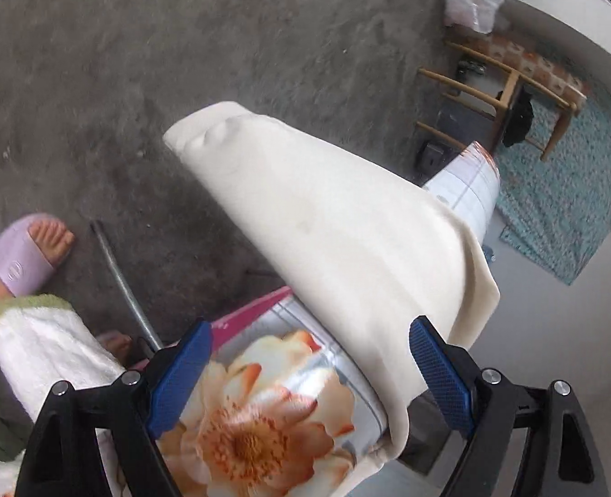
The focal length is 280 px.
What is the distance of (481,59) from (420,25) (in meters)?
0.521

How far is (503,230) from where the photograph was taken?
1630 millimetres

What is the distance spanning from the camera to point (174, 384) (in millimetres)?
72

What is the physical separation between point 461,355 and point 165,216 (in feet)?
1.758

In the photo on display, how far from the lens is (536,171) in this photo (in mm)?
1295

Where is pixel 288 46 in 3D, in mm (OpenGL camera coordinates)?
(-38, 416, -465)

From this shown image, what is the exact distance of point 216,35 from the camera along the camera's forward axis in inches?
13.76

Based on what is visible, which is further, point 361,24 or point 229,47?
point 361,24

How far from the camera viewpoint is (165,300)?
60.6 centimetres

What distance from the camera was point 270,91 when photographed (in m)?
0.511

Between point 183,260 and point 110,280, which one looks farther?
point 183,260

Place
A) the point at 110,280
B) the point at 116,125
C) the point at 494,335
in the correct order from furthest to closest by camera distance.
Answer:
the point at 494,335, the point at 110,280, the point at 116,125

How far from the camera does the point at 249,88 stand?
0.471 m

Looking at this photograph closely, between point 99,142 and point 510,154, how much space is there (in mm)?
2008

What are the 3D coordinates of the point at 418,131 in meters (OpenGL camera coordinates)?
(0.560, 0.582, -1.219)

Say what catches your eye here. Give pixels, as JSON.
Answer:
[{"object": "floral sheet", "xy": [260, 439]}, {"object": "lilac slipper", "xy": [15, 257]}]

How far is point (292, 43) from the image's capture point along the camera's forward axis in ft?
1.531

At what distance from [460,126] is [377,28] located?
107.1 centimetres
